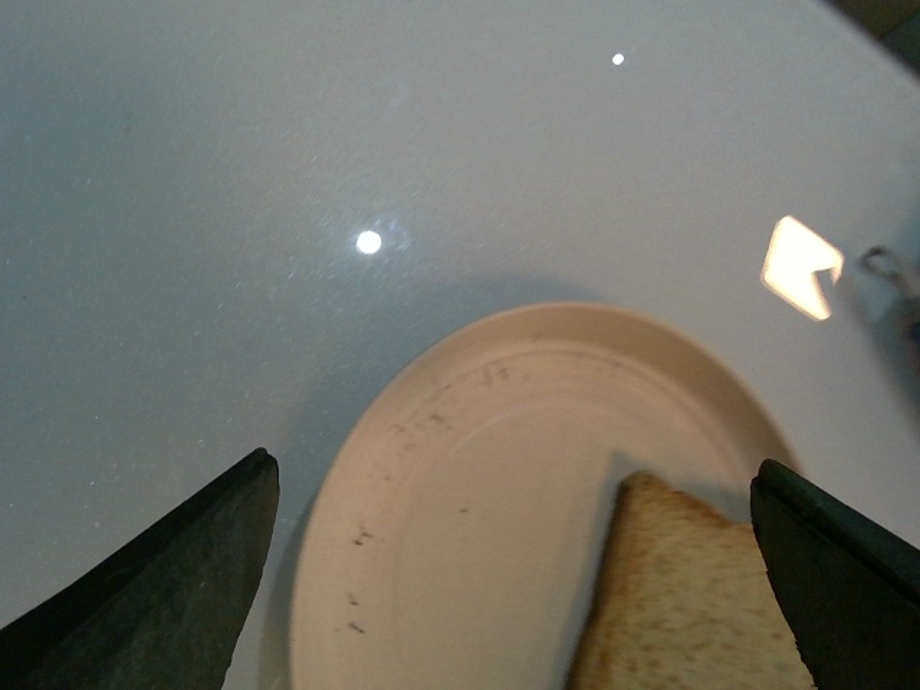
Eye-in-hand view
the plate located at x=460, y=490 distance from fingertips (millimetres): 126
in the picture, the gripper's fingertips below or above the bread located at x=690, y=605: above
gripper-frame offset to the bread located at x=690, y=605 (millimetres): right by 79, down by 121 and forward by 61
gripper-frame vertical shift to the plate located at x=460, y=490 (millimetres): down by 89
